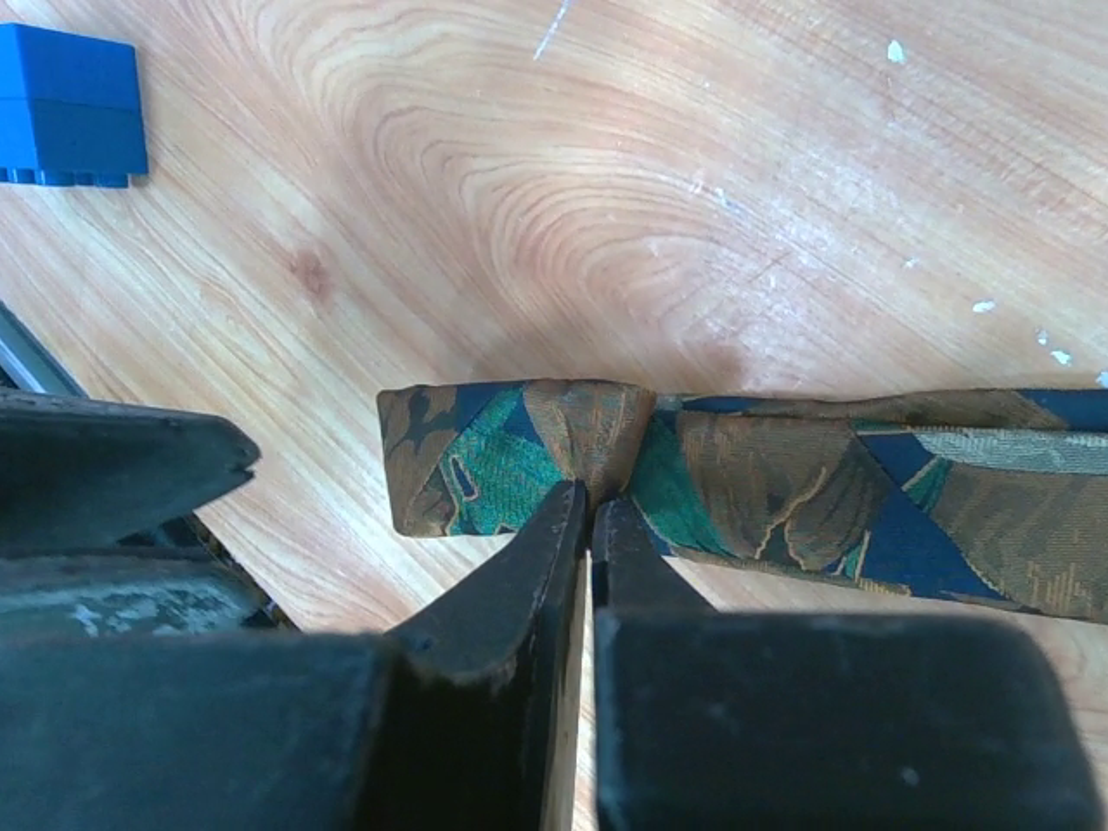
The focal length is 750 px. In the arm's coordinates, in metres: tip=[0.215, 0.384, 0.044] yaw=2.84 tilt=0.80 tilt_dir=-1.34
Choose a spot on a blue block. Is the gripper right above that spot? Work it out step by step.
Blue block: at (26, 104)
Going straight down, the gripper lands at: (653, 466)
Gap right in the image ≈ -0.179 m
Gap up in the image ≈ 0.091 m
Image right, in the arm's axes = (cos(yaw), sin(yaw)) = (cos(2.84), sin(2.84)) = (-0.955, 0.297)
Image up, in the arm's axes = (-sin(yaw), cos(yaw)) = (-0.297, -0.955)
Move = gap right * image right + gap up * image up = -0.179 * (-0.955, 0.297) + 0.091 * (-0.297, -0.955) = (0.144, -0.140) m
New position = tip + move = (0.215, 0.384) + (0.144, -0.140) = (0.359, 0.244) m
Length of the move = sqrt(0.144^2 + (-0.140)^2) = 0.201 m
Lined up (within 0.02 m)? 0.201 >= 0.02, so no
